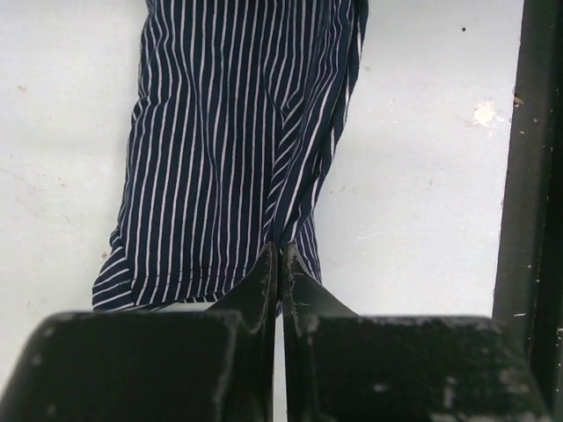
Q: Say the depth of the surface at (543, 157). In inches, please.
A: 8.0 in.
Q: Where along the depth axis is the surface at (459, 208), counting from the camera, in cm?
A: 20.3 cm.
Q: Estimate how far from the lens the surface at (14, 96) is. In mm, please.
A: 243 mm.
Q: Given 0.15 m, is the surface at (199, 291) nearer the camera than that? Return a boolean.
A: False
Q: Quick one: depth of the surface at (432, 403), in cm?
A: 3.0 cm.
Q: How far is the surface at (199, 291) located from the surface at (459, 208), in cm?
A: 16.7 cm.
